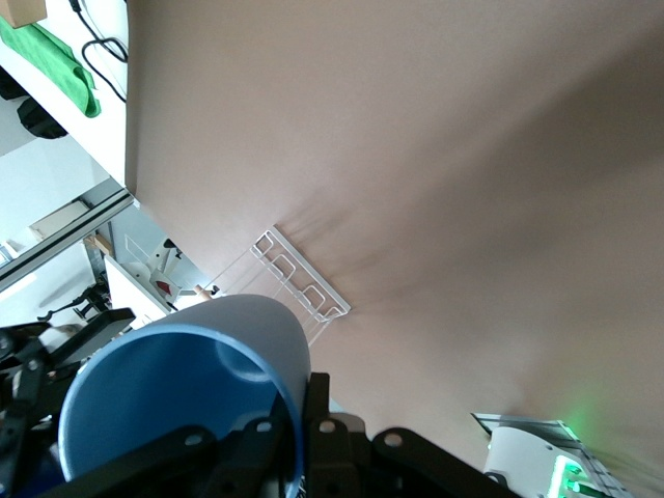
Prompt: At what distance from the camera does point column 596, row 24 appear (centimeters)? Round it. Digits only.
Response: 29

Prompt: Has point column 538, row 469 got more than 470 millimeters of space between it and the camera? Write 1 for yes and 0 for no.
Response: 1

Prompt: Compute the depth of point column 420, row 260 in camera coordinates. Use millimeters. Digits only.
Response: 583

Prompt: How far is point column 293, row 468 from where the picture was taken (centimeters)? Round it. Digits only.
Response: 13

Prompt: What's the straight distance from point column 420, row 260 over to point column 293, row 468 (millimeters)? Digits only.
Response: 479

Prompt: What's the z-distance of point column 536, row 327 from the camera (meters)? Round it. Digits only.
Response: 0.53

